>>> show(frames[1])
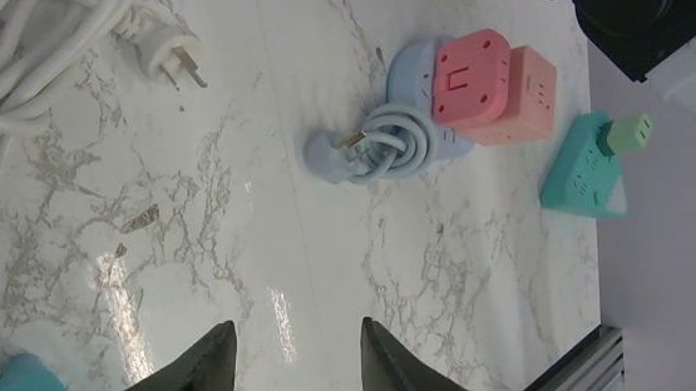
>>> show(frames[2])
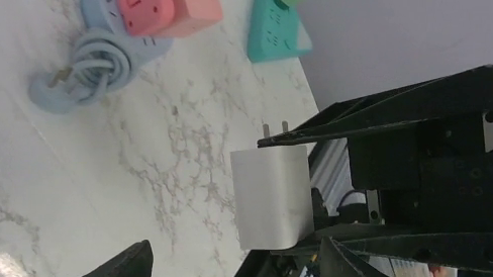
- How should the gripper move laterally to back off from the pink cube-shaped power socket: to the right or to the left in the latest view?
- Right
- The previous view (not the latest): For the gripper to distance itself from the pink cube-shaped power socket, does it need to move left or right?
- Left
